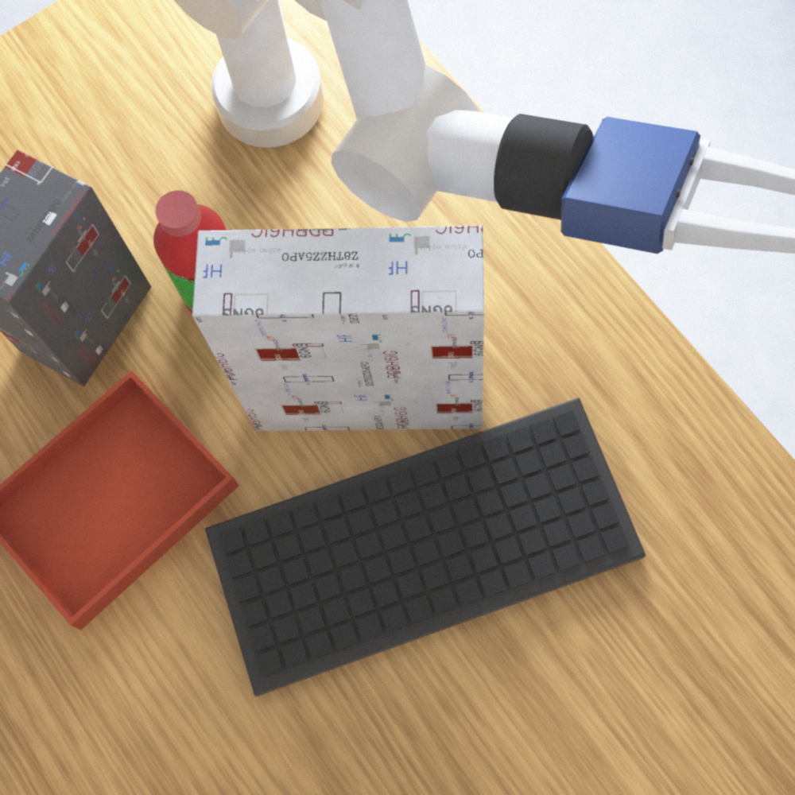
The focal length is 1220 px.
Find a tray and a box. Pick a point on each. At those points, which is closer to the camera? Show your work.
Tray: pixel (107, 499), depth ≈ 93.4 cm
Box: pixel (347, 325), depth ≈ 74.4 cm
Depths: 74.4 < 93.4
Closer: box
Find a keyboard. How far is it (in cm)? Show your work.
Position in the image: (420, 545)
Edge pixels: (229, 612), (611, 476)
Apparent size = √((611 − 229)² + (612 − 476)²) = 405 px
True size ≈ 29.9 cm
Depth = focal length × true size / apparent size = 1220 × 29.9 / 405 = 90.1 cm
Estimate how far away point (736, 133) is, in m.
2.072
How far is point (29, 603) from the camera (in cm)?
91.4
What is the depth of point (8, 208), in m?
0.835
